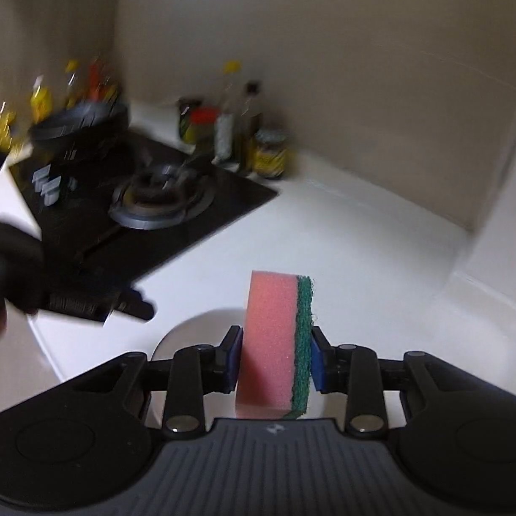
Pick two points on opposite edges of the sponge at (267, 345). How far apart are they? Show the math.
Real size: about 2.6 cm
Edges: (242, 344), (309, 348)
Size in the image = sqrt((309 - 242)^2 + (348 - 344)^2) = 67 px
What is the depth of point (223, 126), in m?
0.615
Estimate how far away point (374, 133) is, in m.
0.515
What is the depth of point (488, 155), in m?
0.403
